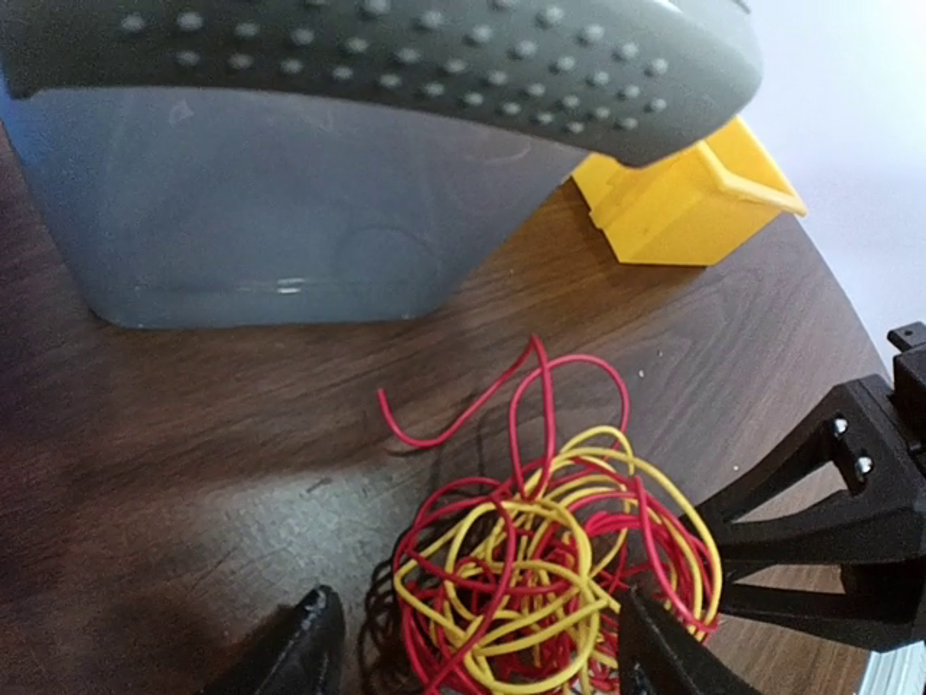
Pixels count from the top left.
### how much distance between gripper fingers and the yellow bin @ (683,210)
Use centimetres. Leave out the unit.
19.5

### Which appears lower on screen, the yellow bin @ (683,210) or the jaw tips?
the jaw tips

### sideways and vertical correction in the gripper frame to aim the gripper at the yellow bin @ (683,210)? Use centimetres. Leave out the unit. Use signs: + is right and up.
(9.5, 6.6)

